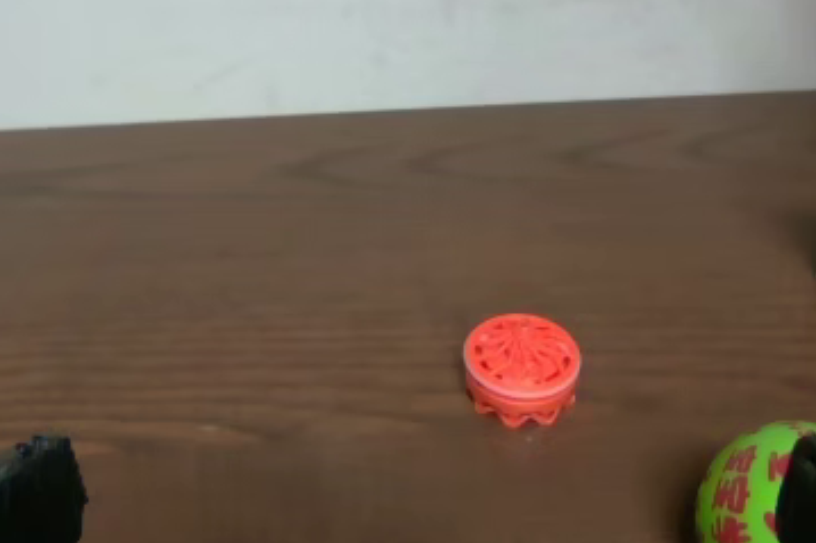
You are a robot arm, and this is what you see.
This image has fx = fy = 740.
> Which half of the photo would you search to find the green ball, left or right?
Right
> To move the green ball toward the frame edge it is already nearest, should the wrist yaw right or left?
Left
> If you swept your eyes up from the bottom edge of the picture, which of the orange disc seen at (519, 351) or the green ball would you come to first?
The green ball
